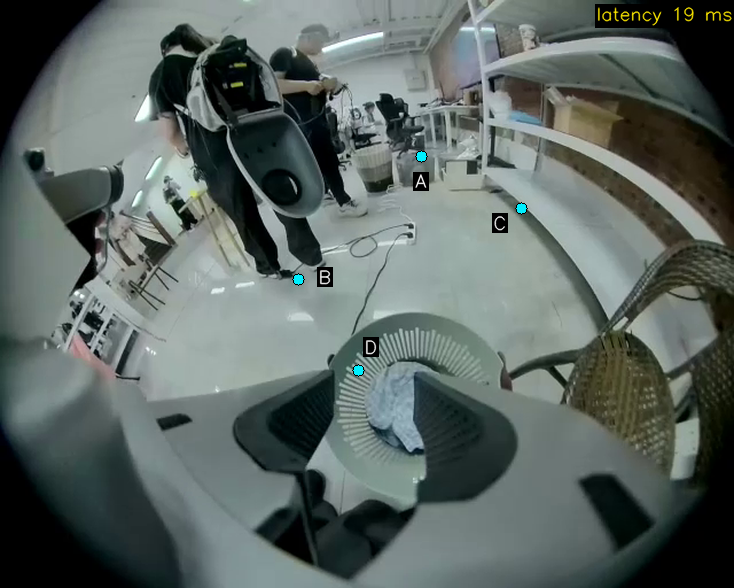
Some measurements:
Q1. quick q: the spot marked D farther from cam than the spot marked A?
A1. no

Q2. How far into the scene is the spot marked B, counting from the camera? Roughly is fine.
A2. 1049 millimeters

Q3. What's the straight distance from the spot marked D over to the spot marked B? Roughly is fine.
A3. 824 millimeters

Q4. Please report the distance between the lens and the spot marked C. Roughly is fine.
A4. 1036 millimeters

